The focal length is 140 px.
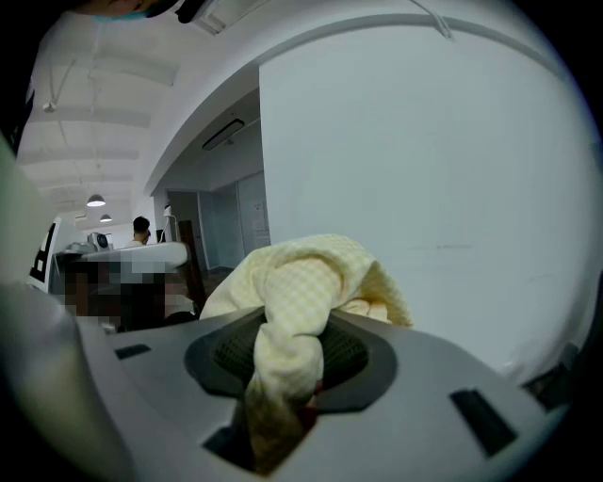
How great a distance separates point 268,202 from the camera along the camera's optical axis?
1.963 feet

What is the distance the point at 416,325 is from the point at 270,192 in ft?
2.54

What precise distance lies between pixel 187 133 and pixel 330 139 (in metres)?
1.42

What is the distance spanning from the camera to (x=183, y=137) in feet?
3.32

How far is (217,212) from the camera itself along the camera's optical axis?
12.581 ft

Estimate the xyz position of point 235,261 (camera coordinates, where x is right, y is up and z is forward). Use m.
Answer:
(-1.669, -0.609, 3.771)

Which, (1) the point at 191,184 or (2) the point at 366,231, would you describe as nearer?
(2) the point at 366,231

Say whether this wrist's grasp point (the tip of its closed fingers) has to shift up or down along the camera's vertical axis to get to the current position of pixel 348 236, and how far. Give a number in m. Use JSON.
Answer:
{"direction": "up", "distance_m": 0.062}

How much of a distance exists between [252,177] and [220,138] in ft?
3.53

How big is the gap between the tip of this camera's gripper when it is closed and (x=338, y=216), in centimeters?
41.7

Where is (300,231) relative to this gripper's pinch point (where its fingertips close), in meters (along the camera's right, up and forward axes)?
(0.026, 0.085, 0.441)

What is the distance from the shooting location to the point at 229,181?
3.29 metres

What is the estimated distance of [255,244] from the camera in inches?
129.60

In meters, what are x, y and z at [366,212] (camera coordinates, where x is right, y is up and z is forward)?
(0.231, 0.088, 0.425)

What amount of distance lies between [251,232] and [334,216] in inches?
120.48

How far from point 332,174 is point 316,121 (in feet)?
0.75

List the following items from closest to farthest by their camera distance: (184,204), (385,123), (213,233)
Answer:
(385,123) < (184,204) < (213,233)

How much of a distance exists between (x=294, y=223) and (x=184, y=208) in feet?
12.98

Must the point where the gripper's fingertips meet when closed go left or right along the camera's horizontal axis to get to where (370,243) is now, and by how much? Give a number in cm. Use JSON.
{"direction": "right", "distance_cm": 25.4}

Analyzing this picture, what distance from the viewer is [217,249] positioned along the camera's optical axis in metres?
4.04

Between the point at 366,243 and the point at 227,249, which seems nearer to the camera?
the point at 366,243

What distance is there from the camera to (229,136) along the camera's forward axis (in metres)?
2.22

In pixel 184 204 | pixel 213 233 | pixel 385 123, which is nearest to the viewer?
pixel 385 123

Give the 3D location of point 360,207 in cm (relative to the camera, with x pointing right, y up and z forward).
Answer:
(21.2, 10.4, 43.2)

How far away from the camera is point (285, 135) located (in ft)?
1.68

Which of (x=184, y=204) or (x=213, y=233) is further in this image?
(x=213, y=233)

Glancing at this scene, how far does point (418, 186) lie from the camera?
0.34 meters
